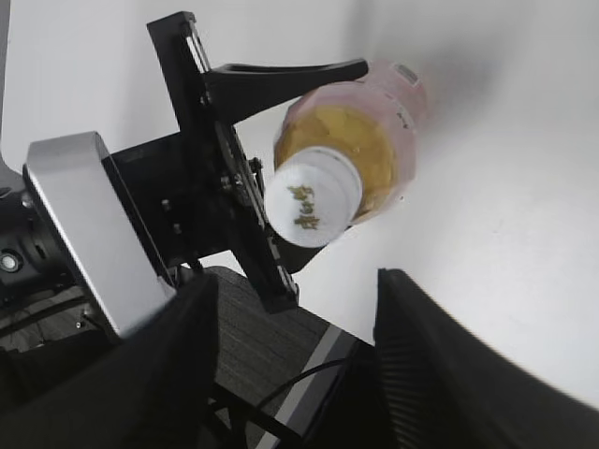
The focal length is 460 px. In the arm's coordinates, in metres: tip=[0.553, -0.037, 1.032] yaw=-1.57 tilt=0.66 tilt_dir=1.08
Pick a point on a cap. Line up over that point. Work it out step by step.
Cap: pixel (312, 207)
Where the gripper would land: (490, 204)
Error right in the picture ≈ -0.023 m
Error up in the picture ≈ 0.019 m
Picture right, in the arm's axes = (cos(yaw), sin(yaw)) = (cos(-1.57), sin(-1.57)) = (0.001, -1.000)
Picture up, in the arm's axes = (-sin(yaw), cos(yaw)) = (1.000, 0.001)
Move = error right · picture right + error up · picture up = -0.023 · (0.001, -1.000) + 0.019 · (1.000, 0.001) = (0.019, 0.023) m
New position = tip + move = (0.553, -0.037) + (0.019, 0.023) = (0.572, -0.014) m
Distance to move = √(0.019² + 0.023²) = 0.030 m
Lined up before moving (within 0.02 m)? 0.030 ≥ 0.02, so no
